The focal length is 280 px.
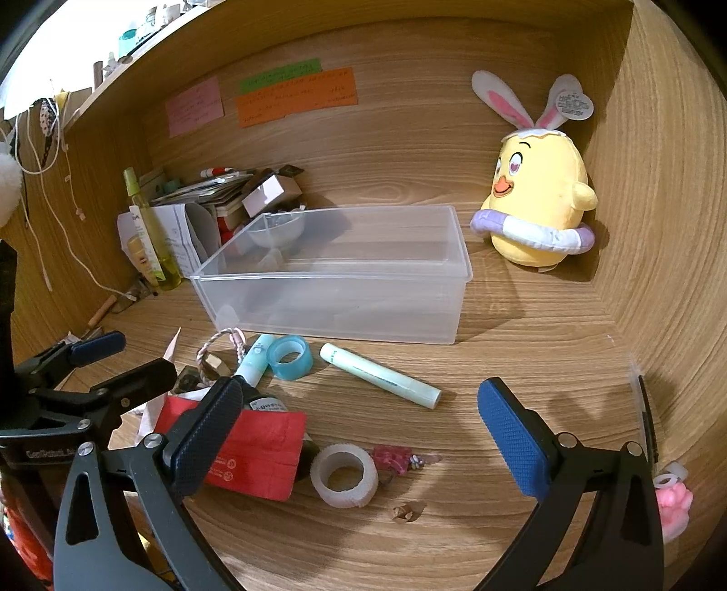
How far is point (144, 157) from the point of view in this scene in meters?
0.419

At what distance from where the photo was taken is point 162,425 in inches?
6.06

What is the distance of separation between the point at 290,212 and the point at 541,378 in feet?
1.129

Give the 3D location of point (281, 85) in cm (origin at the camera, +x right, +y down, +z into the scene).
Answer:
(-12.2, -34.3, 33.5)

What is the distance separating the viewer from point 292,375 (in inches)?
8.97

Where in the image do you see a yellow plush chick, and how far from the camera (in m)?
(539, 200), 0.237 m

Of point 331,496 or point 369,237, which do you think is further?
point 369,237

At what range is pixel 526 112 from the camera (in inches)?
10.15

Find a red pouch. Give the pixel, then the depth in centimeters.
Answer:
(255, 455), 13.2 centimeters

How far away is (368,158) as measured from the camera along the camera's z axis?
0.394 meters

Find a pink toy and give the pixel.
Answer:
(675,505)

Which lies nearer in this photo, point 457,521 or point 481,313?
point 457,521

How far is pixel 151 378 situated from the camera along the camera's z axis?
0.113 metres

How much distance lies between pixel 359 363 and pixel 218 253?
196mm

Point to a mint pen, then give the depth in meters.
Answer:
(380, 375), 0.207 meters

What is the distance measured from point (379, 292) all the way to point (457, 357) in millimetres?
88

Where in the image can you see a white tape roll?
(344, 475)

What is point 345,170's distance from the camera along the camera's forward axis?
0.412 m

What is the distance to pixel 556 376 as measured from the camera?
187 millimetres

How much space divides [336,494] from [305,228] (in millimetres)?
318

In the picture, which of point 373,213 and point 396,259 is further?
point 396,259

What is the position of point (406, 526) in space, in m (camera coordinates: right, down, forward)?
(0.028, 0.132, 0.124)

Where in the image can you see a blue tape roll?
[290, 357]
